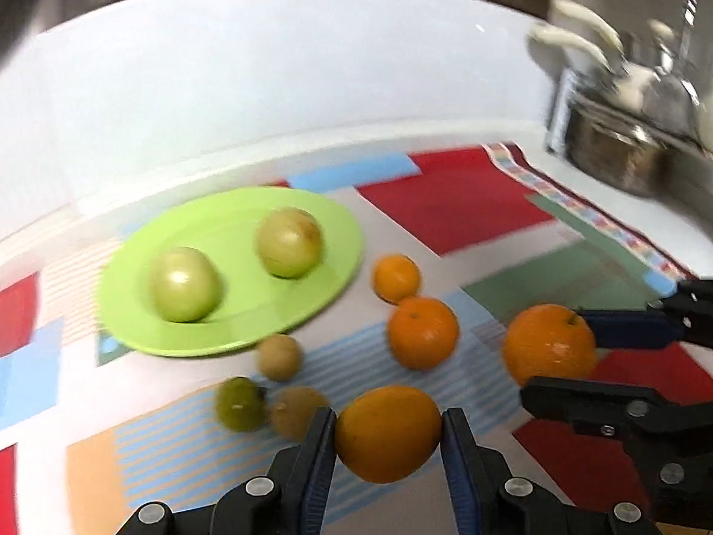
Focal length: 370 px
Centered and lined up on top of the orange at 387,432, would the metal pot at 618,152 extend past both ends of it? yes
Measured horizontally, which side edge of the photo is a longer distance from the metal pot at 618,152: left or right? left
Would the metal pot at 618,152 overhang the gripper more than the orange at 387,432 does? yes
